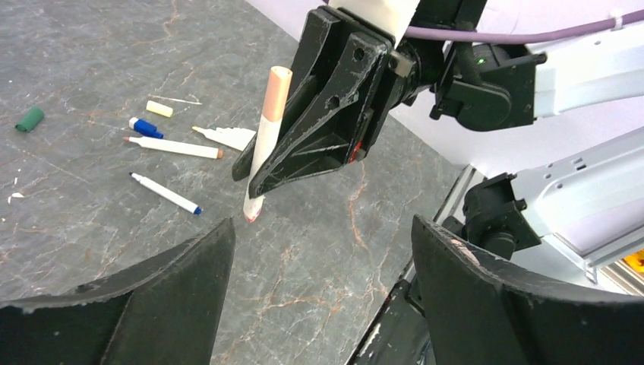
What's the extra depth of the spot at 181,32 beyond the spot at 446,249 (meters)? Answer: 0.469
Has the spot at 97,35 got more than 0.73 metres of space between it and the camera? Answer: no
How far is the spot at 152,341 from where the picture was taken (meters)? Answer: 0.078
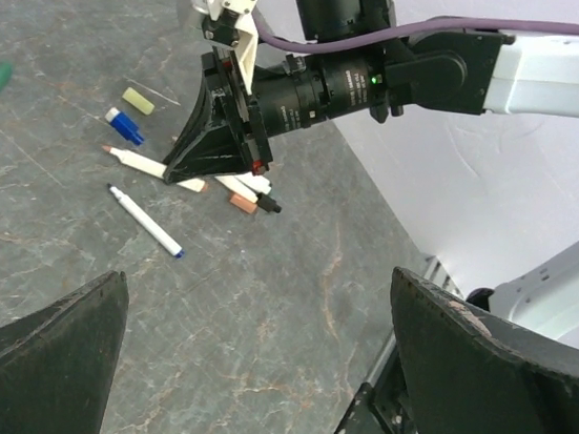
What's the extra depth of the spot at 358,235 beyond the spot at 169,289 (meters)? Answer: 0.287
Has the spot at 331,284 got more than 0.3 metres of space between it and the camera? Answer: yes
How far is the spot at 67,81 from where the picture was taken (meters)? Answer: 0.398
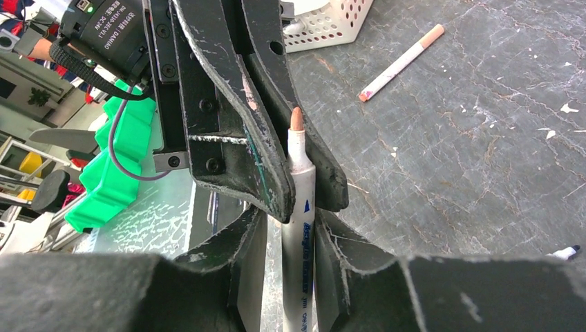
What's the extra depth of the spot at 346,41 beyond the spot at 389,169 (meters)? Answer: 0.132
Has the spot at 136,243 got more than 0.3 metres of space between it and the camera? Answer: yes
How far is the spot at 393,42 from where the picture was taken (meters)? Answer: 0.395
